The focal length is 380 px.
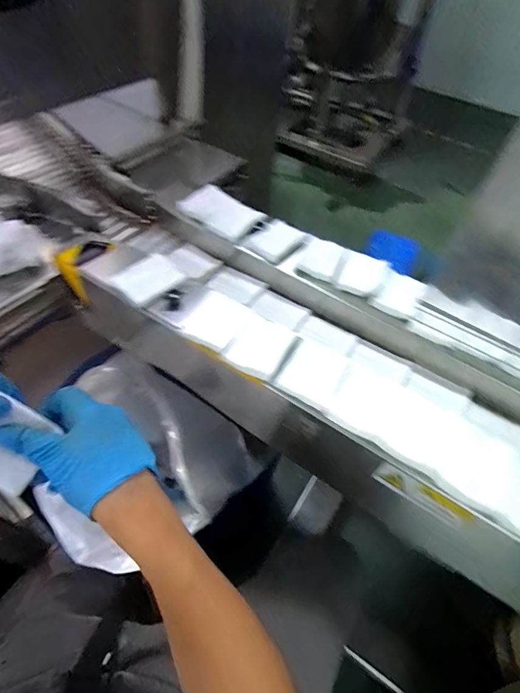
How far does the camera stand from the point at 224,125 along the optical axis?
1186mm

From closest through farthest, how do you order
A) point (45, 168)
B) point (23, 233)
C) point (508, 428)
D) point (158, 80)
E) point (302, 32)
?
point (508, 428) → point (23, 233) → point (45, 168) → point (158, 80) → point (302, 32)

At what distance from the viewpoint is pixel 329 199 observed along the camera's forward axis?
107.85 inches

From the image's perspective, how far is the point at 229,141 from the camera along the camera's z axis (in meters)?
1.264

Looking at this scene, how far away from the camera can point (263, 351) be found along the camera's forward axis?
19.35 inches

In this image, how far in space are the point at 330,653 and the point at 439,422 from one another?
379 mm

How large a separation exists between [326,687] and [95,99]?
3.730ft

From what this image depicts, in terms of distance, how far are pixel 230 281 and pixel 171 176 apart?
20.03 inches

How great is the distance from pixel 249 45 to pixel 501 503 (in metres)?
1.245

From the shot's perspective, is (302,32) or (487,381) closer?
(487,381)

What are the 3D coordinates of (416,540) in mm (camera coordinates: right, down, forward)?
(240, 298, 578)

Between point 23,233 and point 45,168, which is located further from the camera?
point 45,168

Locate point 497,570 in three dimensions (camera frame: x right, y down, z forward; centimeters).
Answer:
(32.7, 30.9, 51.8)

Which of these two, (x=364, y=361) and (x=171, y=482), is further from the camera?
(x=171, y=482)

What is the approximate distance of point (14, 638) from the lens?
20.42 inches

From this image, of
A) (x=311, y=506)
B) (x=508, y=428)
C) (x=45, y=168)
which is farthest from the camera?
(x=311, y=506)

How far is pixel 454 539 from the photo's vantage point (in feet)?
1.823

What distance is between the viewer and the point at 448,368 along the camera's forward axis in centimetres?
56.7

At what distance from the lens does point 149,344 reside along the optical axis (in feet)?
2.626

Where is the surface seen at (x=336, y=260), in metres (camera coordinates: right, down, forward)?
(0.128, -0.144, 0.625)

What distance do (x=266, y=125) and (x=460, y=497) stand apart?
4.585 feet

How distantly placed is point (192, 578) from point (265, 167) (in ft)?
5.187

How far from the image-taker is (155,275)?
573 millimetres
